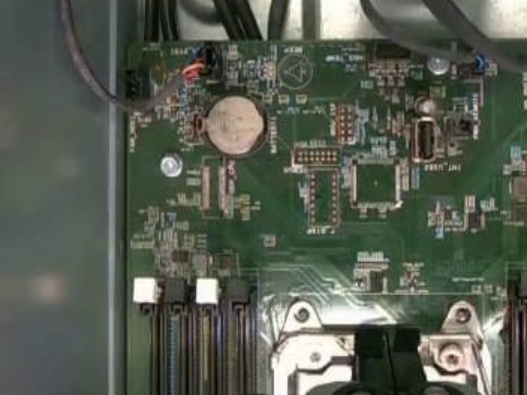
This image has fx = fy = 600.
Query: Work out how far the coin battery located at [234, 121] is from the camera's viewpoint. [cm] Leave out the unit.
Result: 20.4
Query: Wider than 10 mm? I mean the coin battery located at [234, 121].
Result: Yes
